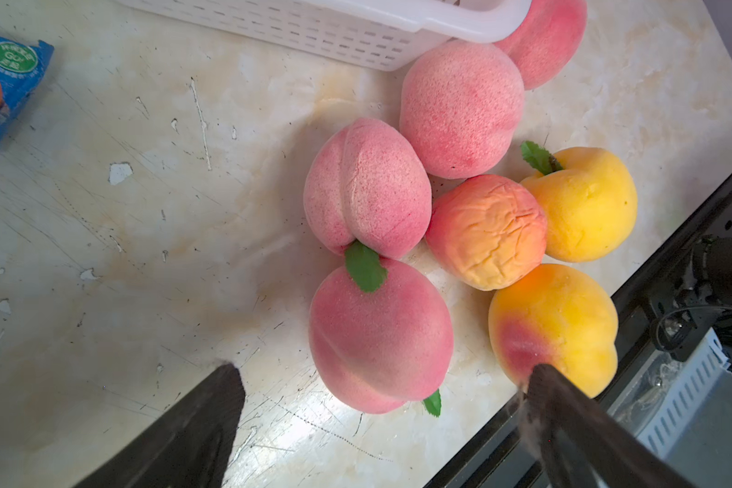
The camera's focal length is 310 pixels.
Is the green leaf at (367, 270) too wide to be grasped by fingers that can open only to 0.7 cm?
yes
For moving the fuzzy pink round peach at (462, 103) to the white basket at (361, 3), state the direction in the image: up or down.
up
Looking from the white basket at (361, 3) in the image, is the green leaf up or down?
down
